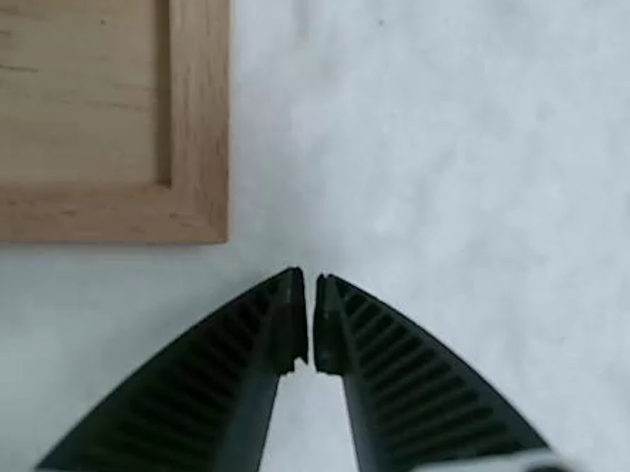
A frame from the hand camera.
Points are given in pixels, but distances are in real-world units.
The distance from the spot at pixel (192,322) to the spot at pixel (485,403) is 6.3 cm.
Judging by eye, the spot at pixel (519,448) is 8.3 cm from the camera.
In camera coordinates, the spot at pixel (192,322) has a depth of 13.0 cm.
The camera is separated from the spot at pixel (485,403) by 9.1 cm.
A string stretched from the spot at pixel (519,448) to the spot at pixel (64,198) would measure 8.7 cm.
The spot at pixel (56,138) lies at roughly 11.8 cm from the camera.
